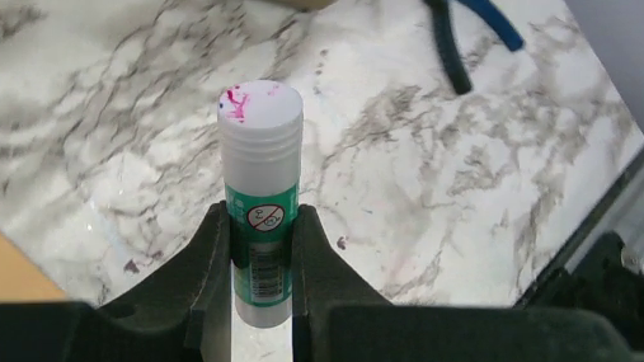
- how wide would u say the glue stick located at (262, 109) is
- About 1.8cm, judging by the image.
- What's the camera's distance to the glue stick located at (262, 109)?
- I'd estimate 11.1cm.
